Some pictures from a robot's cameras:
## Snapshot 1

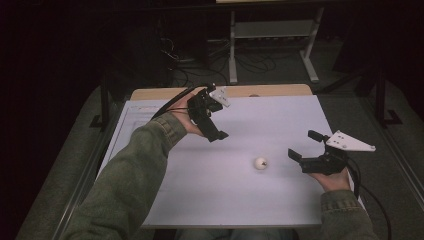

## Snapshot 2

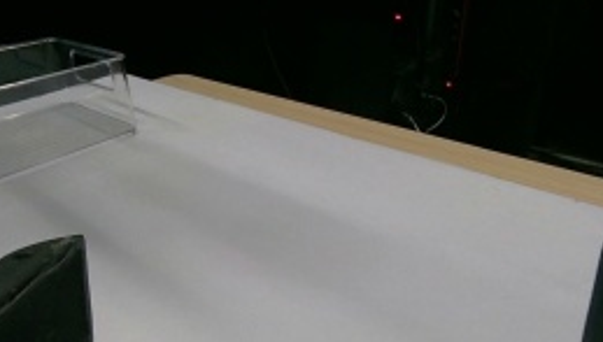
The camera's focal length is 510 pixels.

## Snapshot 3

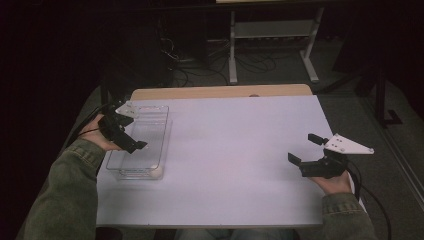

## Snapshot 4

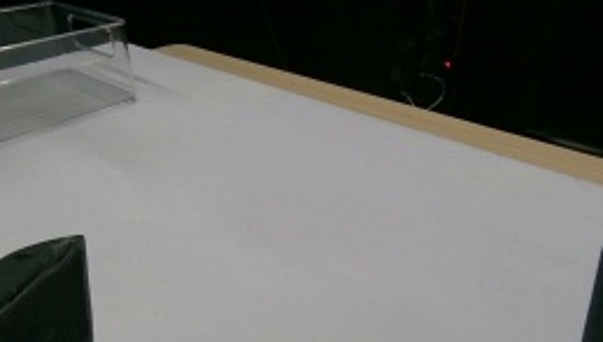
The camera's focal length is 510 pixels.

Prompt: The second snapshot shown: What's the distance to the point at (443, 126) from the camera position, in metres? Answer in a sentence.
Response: The camera is 1.812 metres from the point at (443, 126).

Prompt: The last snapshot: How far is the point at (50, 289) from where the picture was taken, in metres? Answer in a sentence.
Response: That's 0.069 metres.

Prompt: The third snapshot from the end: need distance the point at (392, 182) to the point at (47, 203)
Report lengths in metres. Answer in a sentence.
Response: That's roughly 0.277 metres.

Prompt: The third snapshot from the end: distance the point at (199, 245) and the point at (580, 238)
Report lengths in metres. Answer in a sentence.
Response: The distance is about 0.254 metres.

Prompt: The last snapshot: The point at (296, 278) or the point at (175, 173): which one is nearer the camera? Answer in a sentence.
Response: The point at (296, 278) is nearer.

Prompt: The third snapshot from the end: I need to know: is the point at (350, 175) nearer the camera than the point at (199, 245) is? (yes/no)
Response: no

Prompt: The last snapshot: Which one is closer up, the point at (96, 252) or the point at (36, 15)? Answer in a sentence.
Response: It looks like the point at (96, 252) is nearer.

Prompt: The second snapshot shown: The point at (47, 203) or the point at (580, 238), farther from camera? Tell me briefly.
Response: The point at (47, 203).

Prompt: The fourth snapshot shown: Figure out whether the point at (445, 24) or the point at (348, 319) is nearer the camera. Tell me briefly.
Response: Closer: the point at (348, 319)

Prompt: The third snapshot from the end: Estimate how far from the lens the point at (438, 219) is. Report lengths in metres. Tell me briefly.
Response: Maybe 0.363 metres.

